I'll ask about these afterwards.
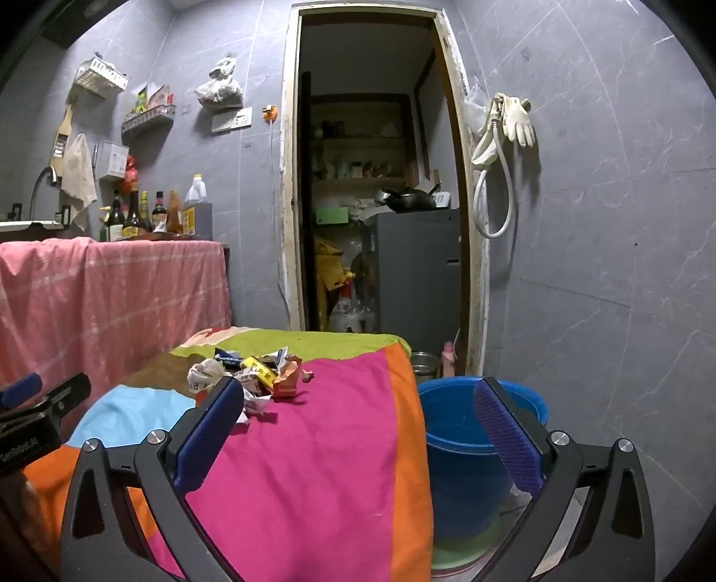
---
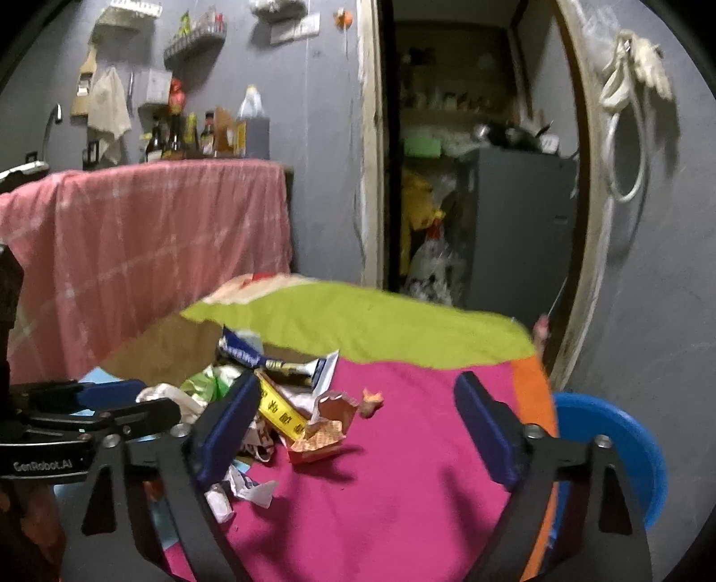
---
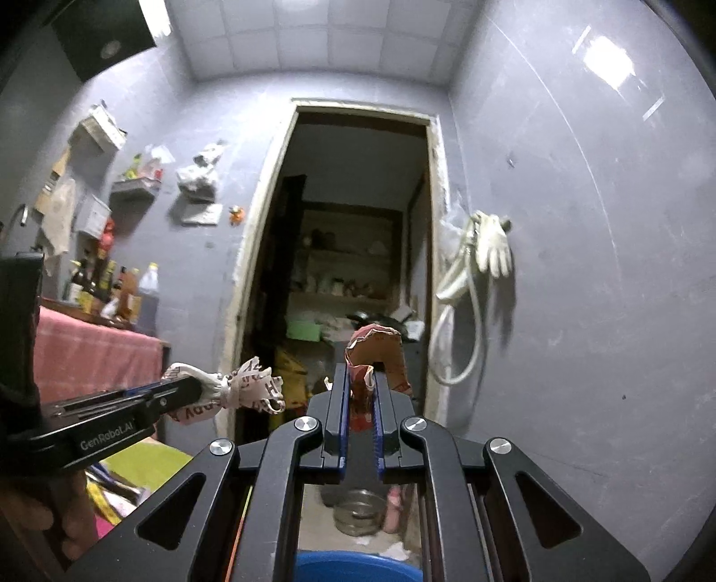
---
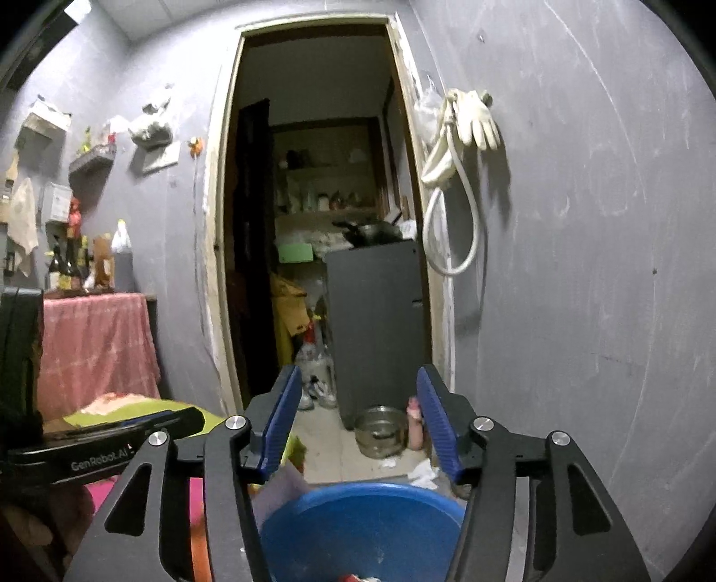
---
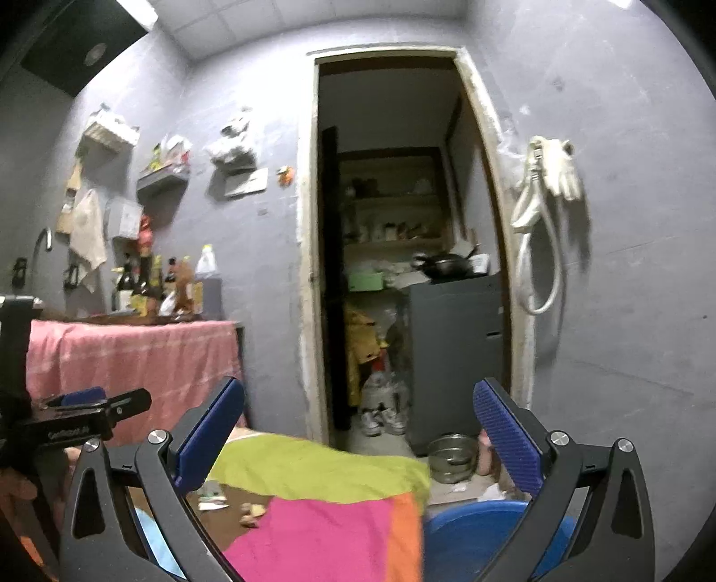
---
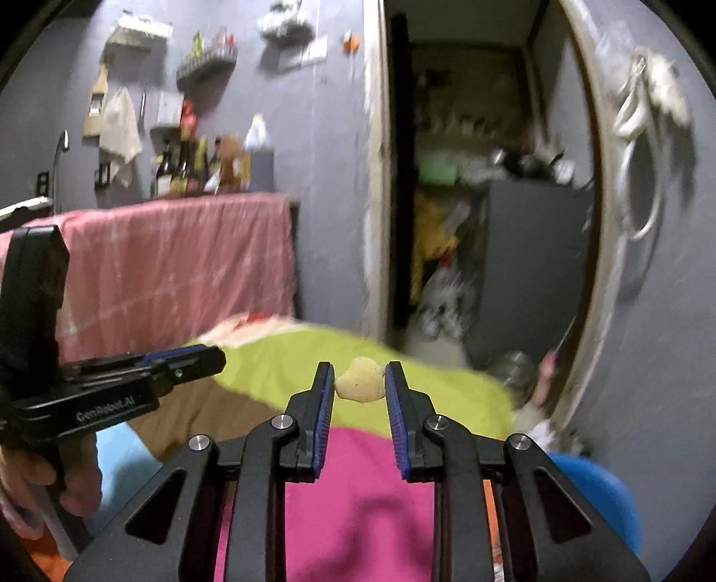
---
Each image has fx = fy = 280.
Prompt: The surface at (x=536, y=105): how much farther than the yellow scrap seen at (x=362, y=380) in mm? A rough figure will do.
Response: The surface at (x=536, y=105) is farther by 1076 mm.

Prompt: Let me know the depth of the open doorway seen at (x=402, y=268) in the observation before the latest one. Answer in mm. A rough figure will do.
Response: 2104 mm, roughly.

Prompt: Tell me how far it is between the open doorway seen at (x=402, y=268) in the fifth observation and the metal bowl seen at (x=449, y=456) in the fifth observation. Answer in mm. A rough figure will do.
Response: approx 1447 mm

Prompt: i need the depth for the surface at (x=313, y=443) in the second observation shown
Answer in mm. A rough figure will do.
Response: Its depth is about 131 mm.

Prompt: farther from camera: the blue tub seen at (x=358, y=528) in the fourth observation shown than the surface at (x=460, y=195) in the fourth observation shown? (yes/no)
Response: no

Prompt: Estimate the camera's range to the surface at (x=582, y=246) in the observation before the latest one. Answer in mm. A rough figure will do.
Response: 567 mm.

